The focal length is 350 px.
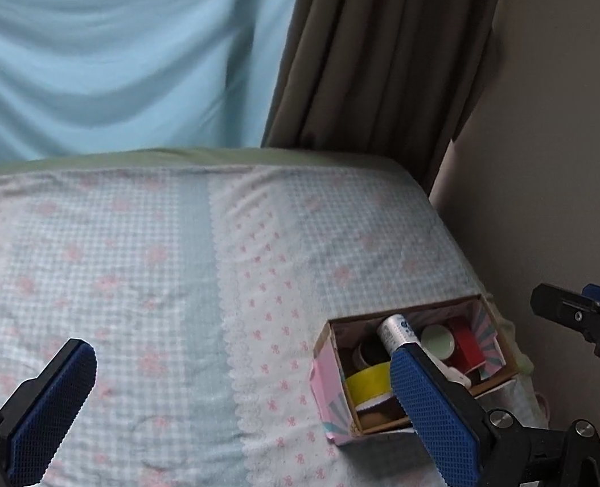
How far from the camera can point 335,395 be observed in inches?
18.03

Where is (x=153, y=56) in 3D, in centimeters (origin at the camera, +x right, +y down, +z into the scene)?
(-40.2, -54.6, 84.6)

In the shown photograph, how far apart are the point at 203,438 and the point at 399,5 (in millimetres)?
1020

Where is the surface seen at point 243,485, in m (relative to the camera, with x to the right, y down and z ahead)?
(-0.063, 0.331, 0.394)

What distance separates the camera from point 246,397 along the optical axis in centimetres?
48.9

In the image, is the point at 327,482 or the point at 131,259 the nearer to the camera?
the point at 327,482

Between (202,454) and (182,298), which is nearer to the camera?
(202,454)

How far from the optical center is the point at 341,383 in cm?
43.7

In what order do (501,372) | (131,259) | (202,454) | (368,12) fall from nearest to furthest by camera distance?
(202,454) → (501,372) → (131,259) → (368,12)

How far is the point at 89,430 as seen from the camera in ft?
1.25

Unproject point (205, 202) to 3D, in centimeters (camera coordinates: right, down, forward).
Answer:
(-20.5, -9.1, 74.1)

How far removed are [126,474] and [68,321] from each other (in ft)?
0.90

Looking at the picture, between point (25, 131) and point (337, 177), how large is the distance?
39.37 inches

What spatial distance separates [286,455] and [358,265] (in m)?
0.40

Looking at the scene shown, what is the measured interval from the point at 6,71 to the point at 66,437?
3.374ft

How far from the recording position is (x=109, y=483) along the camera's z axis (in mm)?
337

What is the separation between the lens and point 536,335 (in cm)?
75.0

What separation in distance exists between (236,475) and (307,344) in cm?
24.5

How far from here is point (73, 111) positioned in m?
0.87

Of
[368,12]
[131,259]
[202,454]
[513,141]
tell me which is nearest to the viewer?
[202,454]

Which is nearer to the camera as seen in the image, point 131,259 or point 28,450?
point 28,450

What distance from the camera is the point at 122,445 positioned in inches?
15.13

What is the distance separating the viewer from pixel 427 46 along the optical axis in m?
0.85
